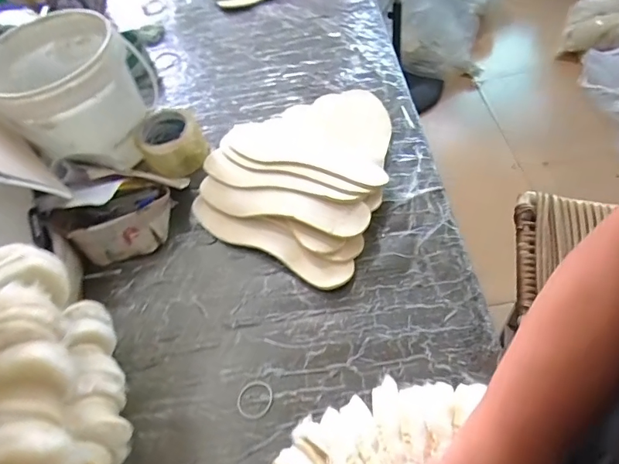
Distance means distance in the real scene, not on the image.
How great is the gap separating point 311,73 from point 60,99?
43.5cm

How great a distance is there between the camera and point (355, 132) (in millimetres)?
712

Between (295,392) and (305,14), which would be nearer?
(295,392)

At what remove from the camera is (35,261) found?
1.510 ft

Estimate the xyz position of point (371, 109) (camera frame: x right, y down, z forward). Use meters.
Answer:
(0.103, -0.205, 0.765)

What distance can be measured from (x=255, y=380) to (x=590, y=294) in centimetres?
37.6

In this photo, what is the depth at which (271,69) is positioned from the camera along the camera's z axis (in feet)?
2.954

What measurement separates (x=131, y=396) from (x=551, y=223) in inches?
27.96

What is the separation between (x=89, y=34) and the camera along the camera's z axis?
2.396ft

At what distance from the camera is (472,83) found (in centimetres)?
196.4

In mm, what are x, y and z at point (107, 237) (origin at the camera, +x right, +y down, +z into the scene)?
(-285, 8, 645)

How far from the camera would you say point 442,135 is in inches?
76.12

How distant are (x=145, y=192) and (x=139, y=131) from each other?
0.108m

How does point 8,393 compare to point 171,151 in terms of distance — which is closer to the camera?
point 8,393

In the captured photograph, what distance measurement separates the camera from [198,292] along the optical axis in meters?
0.629

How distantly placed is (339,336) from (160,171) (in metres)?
0.407

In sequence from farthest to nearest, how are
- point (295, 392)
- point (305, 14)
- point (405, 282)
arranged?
point (305, 14) > point (405, 282) > point (295, 392)

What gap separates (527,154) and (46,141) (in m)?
1.648

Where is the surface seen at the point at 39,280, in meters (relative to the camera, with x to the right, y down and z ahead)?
(-0.267, 0.048, 0.452)

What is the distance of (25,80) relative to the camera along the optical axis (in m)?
0.764

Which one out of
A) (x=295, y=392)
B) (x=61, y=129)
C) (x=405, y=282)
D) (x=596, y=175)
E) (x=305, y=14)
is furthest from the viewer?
(x=596, y=175)

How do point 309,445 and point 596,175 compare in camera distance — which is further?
point 596,175

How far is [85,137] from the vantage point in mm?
680
